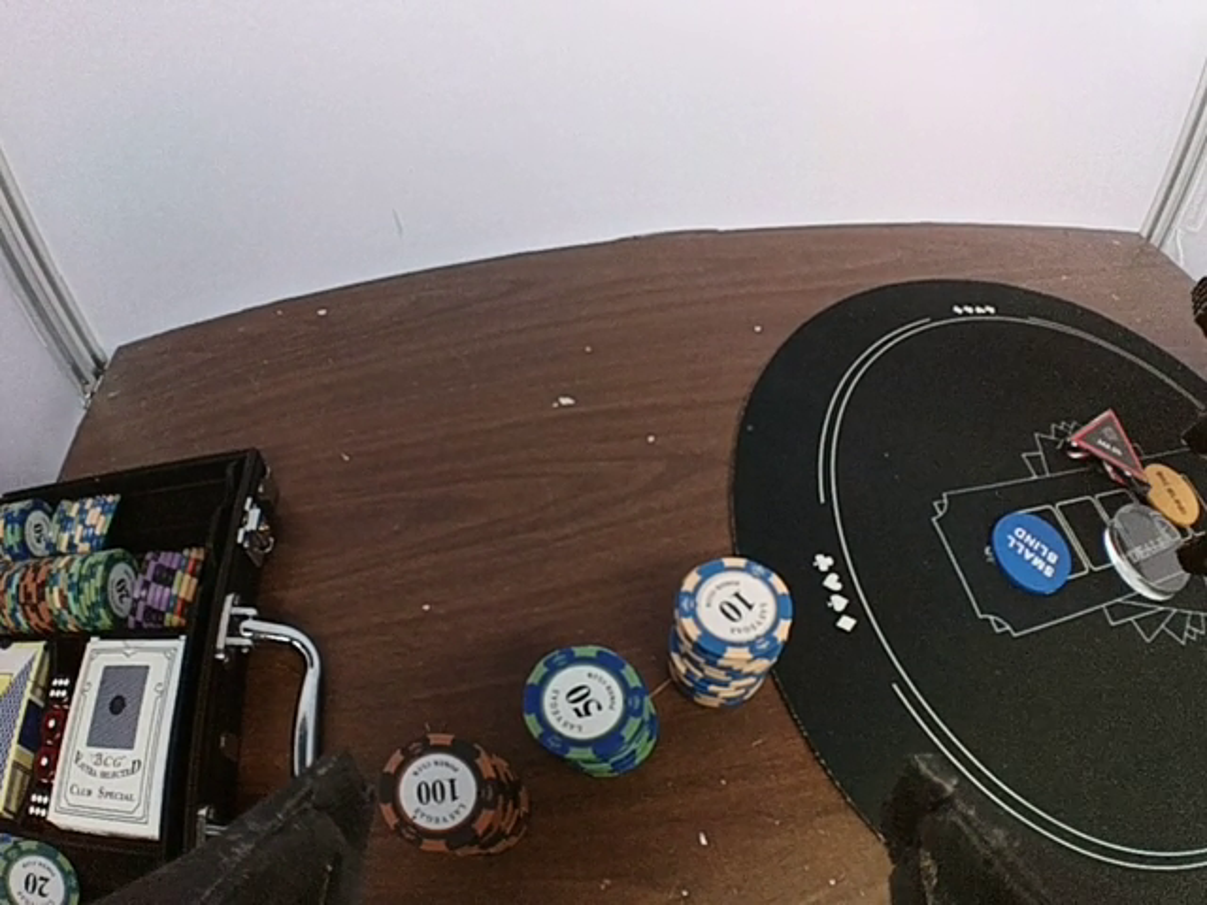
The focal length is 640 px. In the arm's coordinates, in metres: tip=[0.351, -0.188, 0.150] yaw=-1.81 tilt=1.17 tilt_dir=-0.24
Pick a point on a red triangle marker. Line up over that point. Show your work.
Red triangle marker: at (1104, 438)
Spot straight below the gripper: (621, 883)
Offset right in the picture ~ 0.303 m
Offset up in the picture ~ 0.211 m
Picture right, in the arm's axes = (cos(yaw), sin(yaw)) = (cos(-1.81), sin(-1.81)) = (-0.237, -0.972)
Picture up, in the arm's axes = (-sin(yaw), cos(yaw)) = (0.972, -0.237)
Move = offset right * picture right + offset up * picture up = 0.303 * (-0.237, -0.972) + 0.211 * (0.972, -0.237) = (0.133, -0.345) m
Target = tip + move = (0.351, -0.188) + (0.133, -0.345) = (0.484, -0.533) m
Length of the move = sqrt(0.133**2 + (-0.345)**2) = 0.370 m
Lined up before the move (within 0.02 m)? 0.370 >= 0.02, so no
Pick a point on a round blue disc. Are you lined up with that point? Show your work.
Round blue disc: at (1032, 555)
Spot straight below the gripper: (621, 883)
Offset right in the picture ~ 0.209 m
Offset up in the picture ~ 0.133 m
Picture right, in the arm's axes = (cos(yaw), sin(yaw)) = (cos(-1.81), sin(-1.81)) = (-0.237, -0.972)
Picture up, in the arm's axes = (-sin(yaw), cos(yaw)) = (0.972, -0.237)
Move = offset right * picture right + offset up * picture up = 0.209 * (-0.237, -0.972) + 0.133 * (0.972, -0.237) = (0.080, -0.235) m
Target = tip + move = (0.351, -0.188) + (0.080, -0.235) = (0.431, -0.423) m
Length of the move = sqrt(0.080**2 + (-0.235)**2) = 0.248 m
Lined up (within 0.02 m)? 0.248 >= 0.02, so no
